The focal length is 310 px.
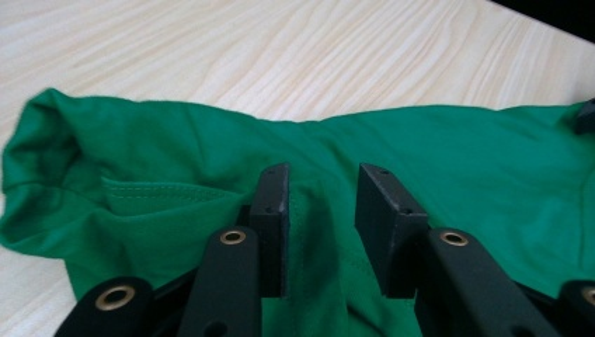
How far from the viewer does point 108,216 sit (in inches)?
4.23

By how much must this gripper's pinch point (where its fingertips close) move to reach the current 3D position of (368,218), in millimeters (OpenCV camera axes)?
(12, 8, -21)

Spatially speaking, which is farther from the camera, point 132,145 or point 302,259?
point 132,145

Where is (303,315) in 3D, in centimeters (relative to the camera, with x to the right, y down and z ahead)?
(0.2, 4.7, 9.7)

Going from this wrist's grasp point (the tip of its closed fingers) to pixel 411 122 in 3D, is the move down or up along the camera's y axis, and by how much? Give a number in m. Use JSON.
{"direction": "up", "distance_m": 0.035}

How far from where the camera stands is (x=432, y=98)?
0.659ft

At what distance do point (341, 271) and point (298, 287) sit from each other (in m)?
0.017

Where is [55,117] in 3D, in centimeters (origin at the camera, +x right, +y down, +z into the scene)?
(-11.3, -2.4, 14.1)

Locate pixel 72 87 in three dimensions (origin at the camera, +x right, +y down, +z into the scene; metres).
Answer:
(-0.127, -0.046, 0.170)

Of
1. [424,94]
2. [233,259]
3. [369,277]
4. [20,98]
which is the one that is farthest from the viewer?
[424,94]

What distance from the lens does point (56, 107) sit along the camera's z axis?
0.140 meters

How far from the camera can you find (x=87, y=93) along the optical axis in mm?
169

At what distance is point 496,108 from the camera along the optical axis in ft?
0.666

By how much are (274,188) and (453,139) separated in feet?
0.449

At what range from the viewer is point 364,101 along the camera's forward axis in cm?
19.1

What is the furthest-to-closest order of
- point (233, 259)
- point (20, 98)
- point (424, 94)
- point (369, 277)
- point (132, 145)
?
1. point (424, 94)
2. point (20, 98)
3. point (132, 145)
4. point (369, 277)
5. point (233, 259)

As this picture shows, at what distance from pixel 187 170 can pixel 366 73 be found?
136mm

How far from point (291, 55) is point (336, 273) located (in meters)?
0.155

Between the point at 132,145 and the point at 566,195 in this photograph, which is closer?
the point at 132,145

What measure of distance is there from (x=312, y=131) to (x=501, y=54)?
0.187m

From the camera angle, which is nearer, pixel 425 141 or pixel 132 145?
pixel 132 145

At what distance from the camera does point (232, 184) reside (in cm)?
13.9

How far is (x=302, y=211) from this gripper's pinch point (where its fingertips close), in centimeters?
1.9

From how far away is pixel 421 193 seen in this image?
156mm

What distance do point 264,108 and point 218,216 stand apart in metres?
0.082

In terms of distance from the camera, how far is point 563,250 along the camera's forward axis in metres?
0.144

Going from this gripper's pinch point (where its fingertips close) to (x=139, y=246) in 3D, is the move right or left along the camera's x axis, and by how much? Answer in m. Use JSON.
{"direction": "left", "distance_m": 0.063}
